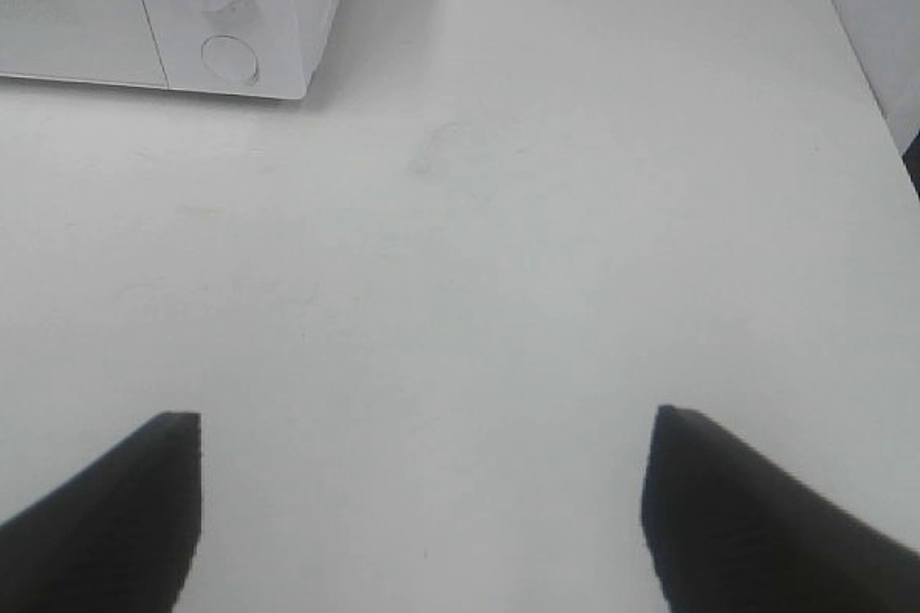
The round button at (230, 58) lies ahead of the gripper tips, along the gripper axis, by 0.41 meters.
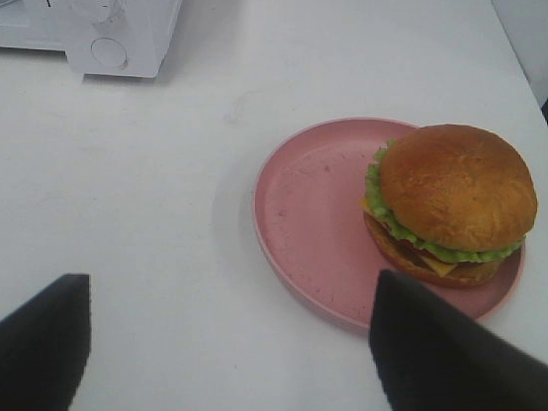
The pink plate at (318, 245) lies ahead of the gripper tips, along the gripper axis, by 0.25 meters.
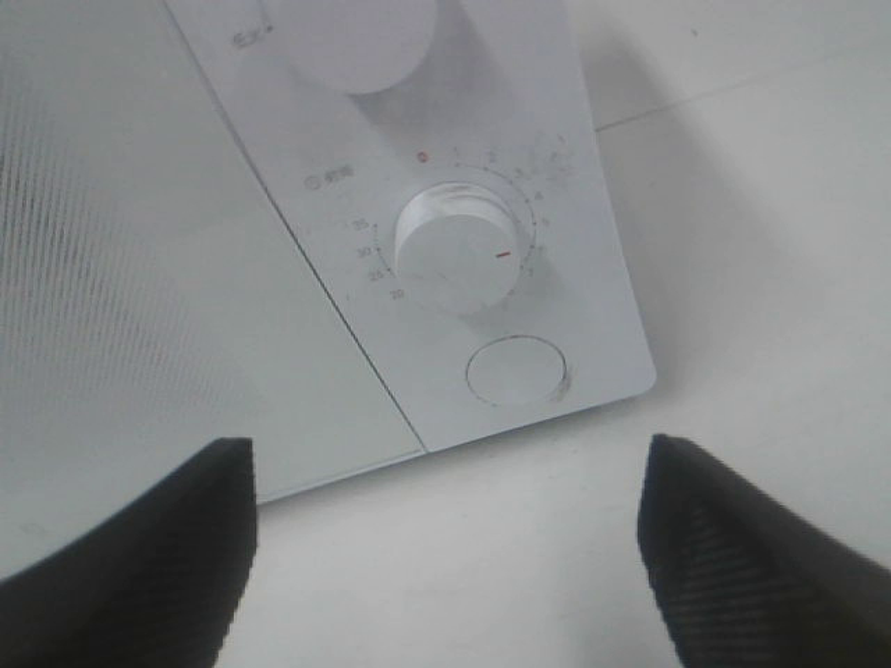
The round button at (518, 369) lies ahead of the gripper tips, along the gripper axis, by 0.12 meters.
